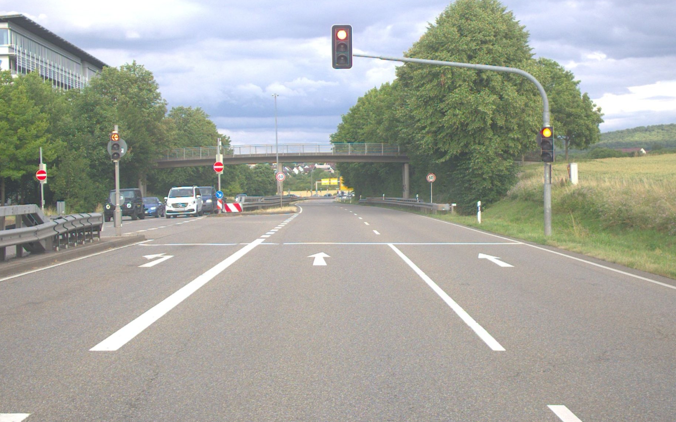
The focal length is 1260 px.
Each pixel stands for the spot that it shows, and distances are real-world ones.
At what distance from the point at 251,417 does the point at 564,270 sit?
52.1ft

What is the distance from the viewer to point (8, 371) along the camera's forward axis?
10.5m

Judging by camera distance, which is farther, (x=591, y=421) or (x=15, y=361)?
(x=15, y=361)

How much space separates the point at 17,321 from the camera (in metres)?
14.2

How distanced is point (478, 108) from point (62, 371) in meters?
66.0

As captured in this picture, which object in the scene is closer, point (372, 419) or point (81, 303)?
point (372, 419)

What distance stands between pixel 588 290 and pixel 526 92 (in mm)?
57630

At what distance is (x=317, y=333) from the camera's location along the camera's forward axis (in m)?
12.9

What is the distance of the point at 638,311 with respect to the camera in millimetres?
15598

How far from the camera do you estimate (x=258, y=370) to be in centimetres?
1042

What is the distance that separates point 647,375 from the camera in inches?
409

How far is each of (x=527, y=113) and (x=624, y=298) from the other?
6005 centimetres

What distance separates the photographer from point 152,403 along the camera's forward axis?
8875mm

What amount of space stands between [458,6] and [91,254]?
5428 centimetres

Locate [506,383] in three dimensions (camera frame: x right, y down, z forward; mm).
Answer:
(1307, 1336, 9810)

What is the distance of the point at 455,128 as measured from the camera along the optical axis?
76576mm

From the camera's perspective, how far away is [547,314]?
50.1 ft

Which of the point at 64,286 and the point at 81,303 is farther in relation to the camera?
the point at 64,286

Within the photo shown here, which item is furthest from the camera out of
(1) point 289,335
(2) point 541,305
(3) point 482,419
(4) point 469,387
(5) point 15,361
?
(2) point 541,305

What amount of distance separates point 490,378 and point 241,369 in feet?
6.74

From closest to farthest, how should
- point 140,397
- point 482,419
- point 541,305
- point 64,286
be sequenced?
1. point 482,419
2. point 140,397
3. point 541,305
4. point 64,286

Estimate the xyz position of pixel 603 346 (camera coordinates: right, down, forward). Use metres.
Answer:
(2.59, 1.31, 12.30)

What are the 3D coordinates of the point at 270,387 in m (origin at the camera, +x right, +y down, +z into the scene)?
(-0.51, 1.32, 9.50)
